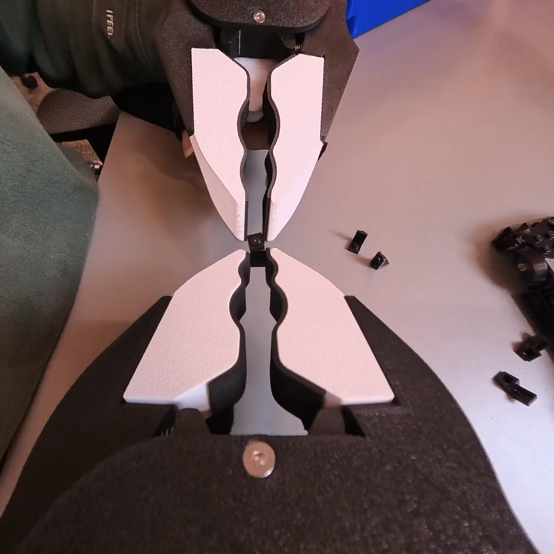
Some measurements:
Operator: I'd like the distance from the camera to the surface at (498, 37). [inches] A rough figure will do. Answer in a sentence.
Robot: From the viewpoint of this photo, the surface at (498, 37) is 12 in away.
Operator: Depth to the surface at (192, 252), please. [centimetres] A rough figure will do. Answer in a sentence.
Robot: Measured from the camera, the surface at (192, 252) is 21 cm away.
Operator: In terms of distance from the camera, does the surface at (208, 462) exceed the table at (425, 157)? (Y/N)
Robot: N
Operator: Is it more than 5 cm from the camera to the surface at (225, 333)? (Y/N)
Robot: Y
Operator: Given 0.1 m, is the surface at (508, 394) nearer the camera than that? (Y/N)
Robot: N
